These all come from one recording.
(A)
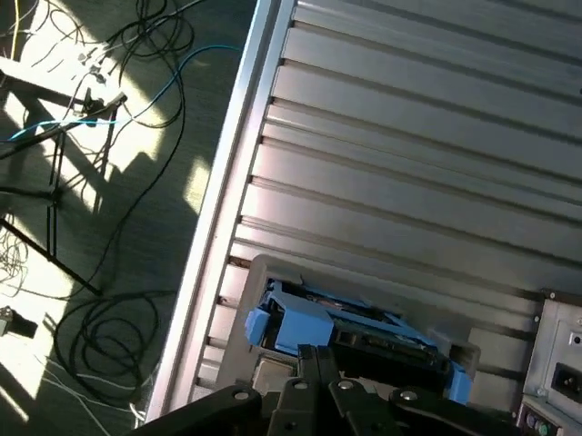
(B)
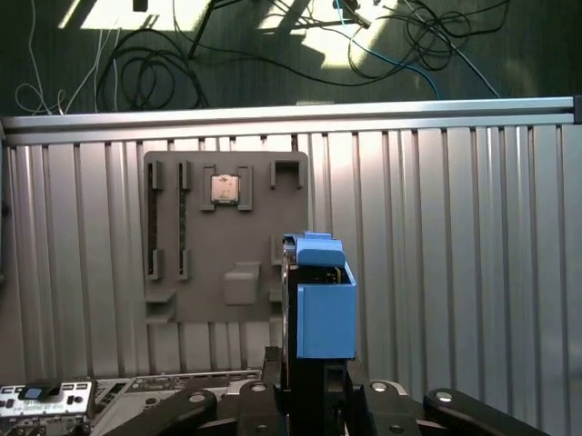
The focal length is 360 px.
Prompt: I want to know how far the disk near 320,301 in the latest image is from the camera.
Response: about 11.4 cm

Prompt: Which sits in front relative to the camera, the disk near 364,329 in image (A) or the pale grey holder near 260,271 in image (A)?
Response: the disk

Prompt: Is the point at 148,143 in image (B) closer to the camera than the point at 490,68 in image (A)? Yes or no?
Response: no

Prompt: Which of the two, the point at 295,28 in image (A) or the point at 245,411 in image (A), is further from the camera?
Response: the point at 295,28 in image (A)

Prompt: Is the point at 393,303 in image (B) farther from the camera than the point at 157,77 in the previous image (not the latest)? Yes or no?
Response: no

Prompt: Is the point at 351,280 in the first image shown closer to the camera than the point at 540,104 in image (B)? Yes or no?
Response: yes

